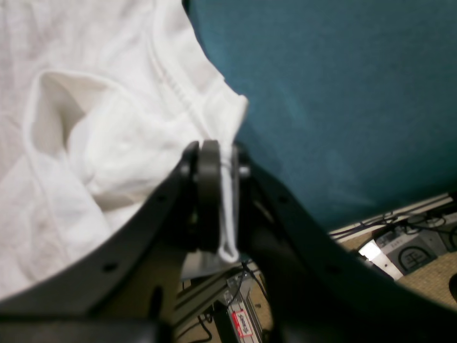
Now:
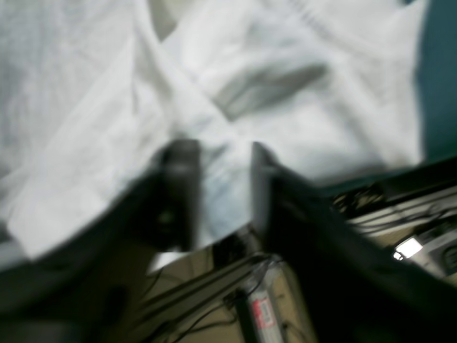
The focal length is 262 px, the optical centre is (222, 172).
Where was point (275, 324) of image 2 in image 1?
[253, 334]
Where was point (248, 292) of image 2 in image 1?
[225, 304]
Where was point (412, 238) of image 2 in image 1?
[372, 242]
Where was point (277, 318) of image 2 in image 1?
[256, 328]
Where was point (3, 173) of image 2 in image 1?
out of view
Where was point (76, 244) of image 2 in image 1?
on the gripper
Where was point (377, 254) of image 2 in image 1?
on the gripper
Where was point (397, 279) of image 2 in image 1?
on the gripper
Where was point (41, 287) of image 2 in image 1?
on the gripper
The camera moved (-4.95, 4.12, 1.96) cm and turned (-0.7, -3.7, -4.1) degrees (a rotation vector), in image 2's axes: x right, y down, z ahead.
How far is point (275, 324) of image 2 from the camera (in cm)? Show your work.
Same point in image 1: (253, 334)
Lens distortion: small
Without the rotation = (253, 334) rotated by (0.7, 3.7, 4.1) degrees = (258, 333)
Disparity in x = 258 - 275 = -17 px
Pixels from centre = 258 - 222 = 36 px
Depth = (focal length × move right - pixels from centre × move ahead) / disparity = (262 × (-4.95) - 36 × 1.96) / (-17) = (-1296.9 - 70.56) / (-17) = -1367.46 / (-17) = 80.4 cm
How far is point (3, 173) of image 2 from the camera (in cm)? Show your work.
Same point in image 1: out of view, so can't triangulate
Estimated depth ≈ 27.6 cm
